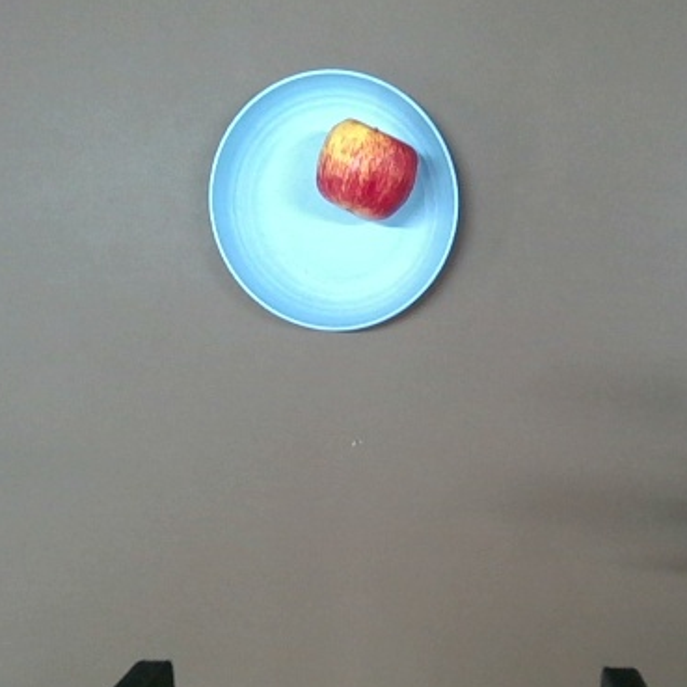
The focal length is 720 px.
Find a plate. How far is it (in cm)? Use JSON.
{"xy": [336, 270], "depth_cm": 59.9}
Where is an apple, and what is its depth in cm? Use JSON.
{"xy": [367, 166], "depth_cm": 52.0}
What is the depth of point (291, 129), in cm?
57.5
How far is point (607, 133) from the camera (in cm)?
57.5
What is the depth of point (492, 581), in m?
0.660
